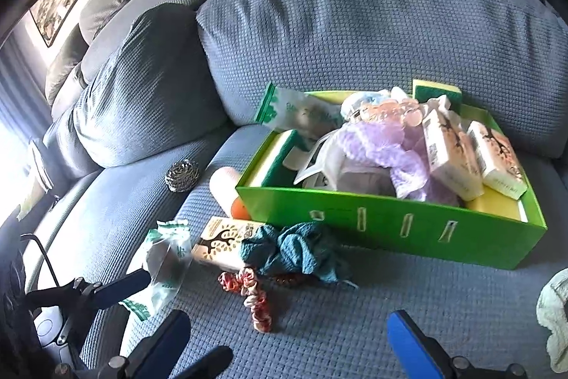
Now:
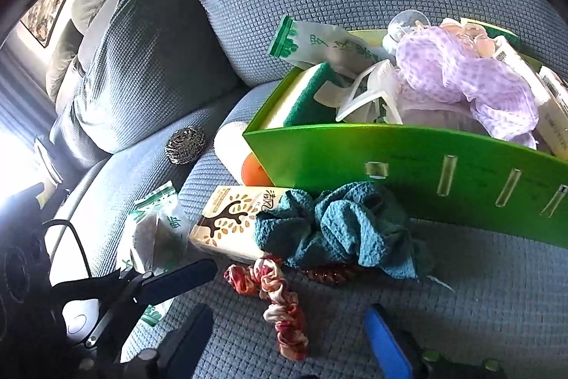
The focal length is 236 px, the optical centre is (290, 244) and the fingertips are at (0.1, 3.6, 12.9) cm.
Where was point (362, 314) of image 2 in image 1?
[307, 304]
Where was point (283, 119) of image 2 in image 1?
[261, 180]
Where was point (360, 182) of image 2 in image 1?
[306, 222]
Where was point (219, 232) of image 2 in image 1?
[214, 250]
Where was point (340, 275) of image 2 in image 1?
[293, 280]
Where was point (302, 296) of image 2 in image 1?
[269, 293]
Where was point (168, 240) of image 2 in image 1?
[174, 265]
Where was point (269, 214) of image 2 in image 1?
[249, 241]
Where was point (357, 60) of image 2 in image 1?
[320, 125]
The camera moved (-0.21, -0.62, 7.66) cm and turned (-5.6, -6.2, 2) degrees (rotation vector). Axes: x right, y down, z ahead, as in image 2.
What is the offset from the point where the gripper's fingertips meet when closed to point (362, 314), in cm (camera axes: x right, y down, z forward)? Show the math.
In image 1: (307, 304)
Lens distortion: too large to triangulate
Depth ~ 11.9 cm
Right of the camera ~ 3.9 cm
Down from the camera ~ 3.8 cm
Offset = (right, down, depth) - fingertips = (3.9, 3.8, 11.9) - (0.1, 3.6, 12.9) = (3.8, 0.2, -1.0) cm
If I closed now, would that point be between the fingertips? maybe
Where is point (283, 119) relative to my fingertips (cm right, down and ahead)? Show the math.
In image 1: (261, 180)
Lens distortion: too large to triangulate
Depth ~ 11.4 cm
Right of the camera ~ -0.4 cm
Down from the camera ~ -6.7 cm
Offset = (right, down, depth) - fingertips = (-0.4, -6.7, 11.4) - (0.1, 3.6, 12.9) = (-0.5, -10.3, -1.5) cm
If I closed now, would that point be between the fingertips? no
